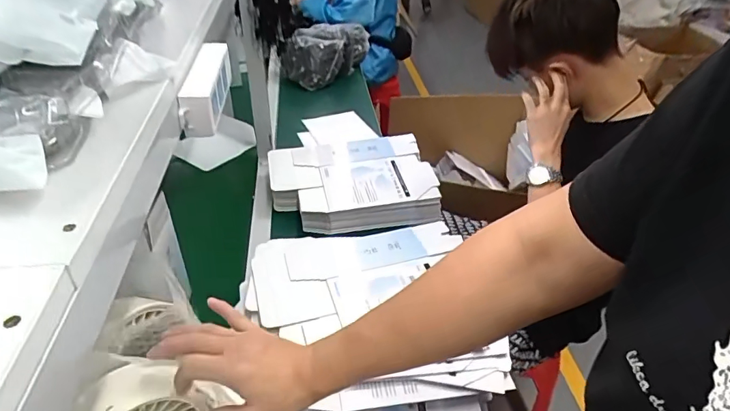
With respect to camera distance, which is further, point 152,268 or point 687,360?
point 152,268

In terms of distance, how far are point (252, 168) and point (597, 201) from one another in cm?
99.5

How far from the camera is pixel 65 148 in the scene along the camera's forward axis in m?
0.34

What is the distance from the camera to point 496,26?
0.85 meters

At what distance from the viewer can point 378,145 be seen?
3.634 ft

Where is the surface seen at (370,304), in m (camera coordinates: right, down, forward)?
(0.008, 0.154, 0.719)

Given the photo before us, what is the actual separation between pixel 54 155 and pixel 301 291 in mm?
447

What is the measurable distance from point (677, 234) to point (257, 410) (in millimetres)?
389

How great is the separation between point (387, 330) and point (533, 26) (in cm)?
59.9

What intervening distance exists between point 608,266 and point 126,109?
16.97 inches

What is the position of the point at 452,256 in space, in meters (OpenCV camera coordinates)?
(0.082, 0.047, 0.432)

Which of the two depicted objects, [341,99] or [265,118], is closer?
[265,118]

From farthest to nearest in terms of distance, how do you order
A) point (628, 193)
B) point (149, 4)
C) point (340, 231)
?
point (340, 231) → point (149, 4) → point (628, 193)

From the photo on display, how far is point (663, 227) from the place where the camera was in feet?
0.87

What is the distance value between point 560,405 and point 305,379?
98.3 centimetres

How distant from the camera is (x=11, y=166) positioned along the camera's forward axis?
0.943ft

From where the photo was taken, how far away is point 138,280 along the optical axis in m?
0.64

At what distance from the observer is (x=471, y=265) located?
411mm

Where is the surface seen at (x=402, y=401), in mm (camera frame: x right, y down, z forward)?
(49, 259, 614)

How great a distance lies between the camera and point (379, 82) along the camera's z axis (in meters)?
2.16

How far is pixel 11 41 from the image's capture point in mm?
317

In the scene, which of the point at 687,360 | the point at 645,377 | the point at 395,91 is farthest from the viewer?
the point at 395,91

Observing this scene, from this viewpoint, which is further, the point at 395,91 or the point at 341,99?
the point at 395,91
